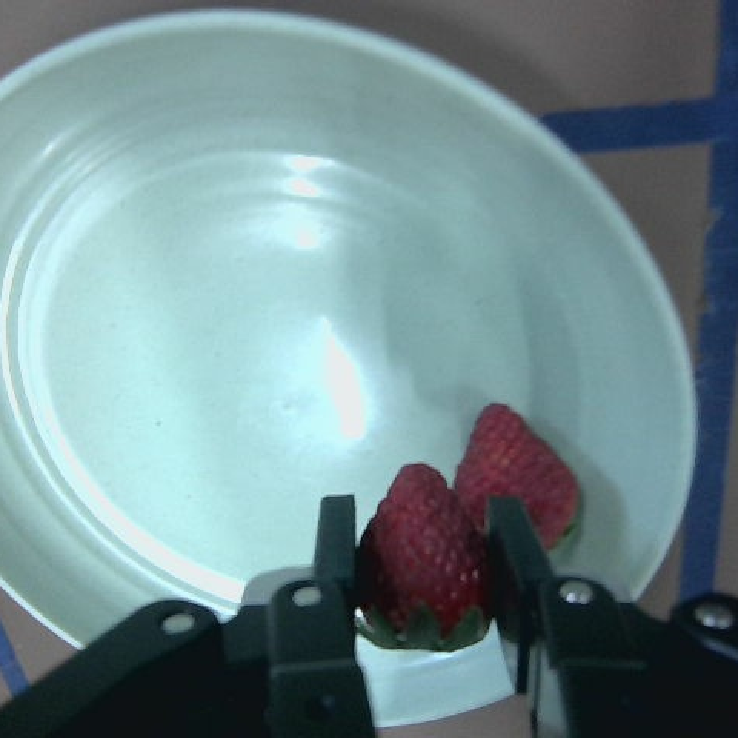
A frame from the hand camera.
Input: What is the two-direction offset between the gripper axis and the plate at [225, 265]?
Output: 1.9 inches to the left, 2.3 inches up
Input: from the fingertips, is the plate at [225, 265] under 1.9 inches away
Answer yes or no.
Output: no
